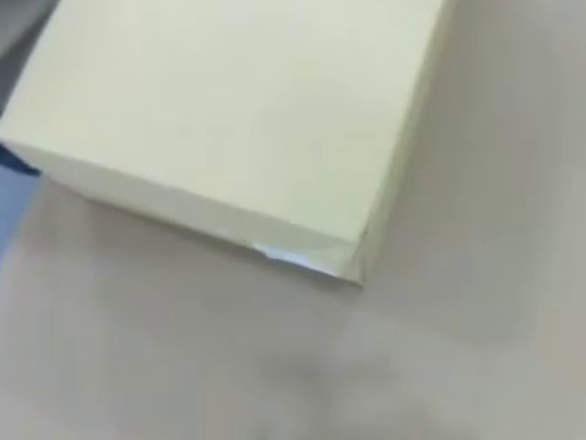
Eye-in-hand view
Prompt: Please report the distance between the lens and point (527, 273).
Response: Close to 16.0 inches.

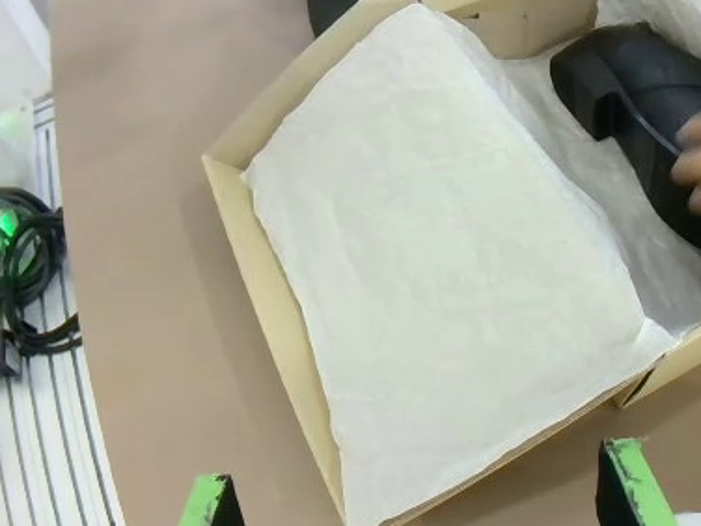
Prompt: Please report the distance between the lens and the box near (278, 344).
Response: Close to 18.6 inches.

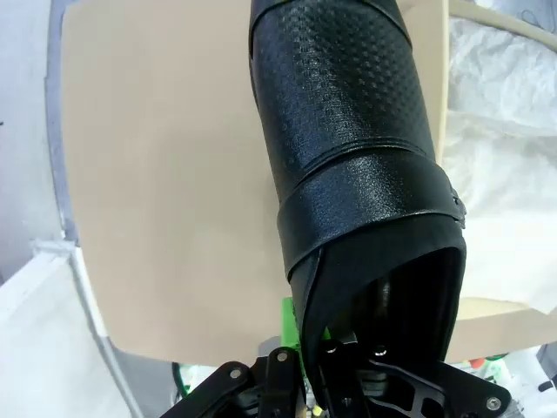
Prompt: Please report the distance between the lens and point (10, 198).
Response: Close to 56.5 inches.

